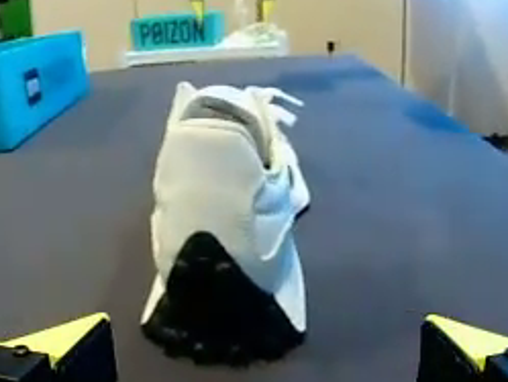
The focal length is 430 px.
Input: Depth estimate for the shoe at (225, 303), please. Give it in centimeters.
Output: 20.3 cm
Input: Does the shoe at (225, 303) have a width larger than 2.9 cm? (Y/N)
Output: Y
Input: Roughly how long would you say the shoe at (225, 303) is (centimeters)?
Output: 14.6 cm
